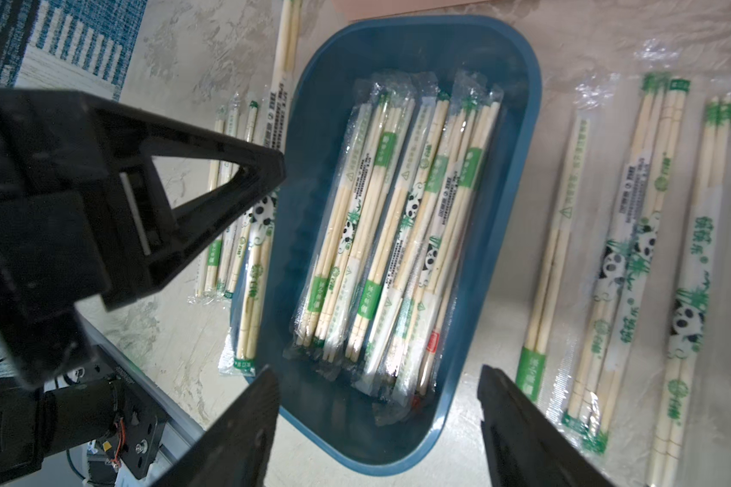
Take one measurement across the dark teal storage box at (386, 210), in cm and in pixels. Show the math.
Real span ≈ 24.4 cm
Edge pixels: (323, 448), (439, 16)
Span in pixels = √((439 − 323)² + (448 − 16)²) = 447 px
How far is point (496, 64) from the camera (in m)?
0.179
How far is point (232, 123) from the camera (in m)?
0.345
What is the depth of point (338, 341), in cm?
23.0
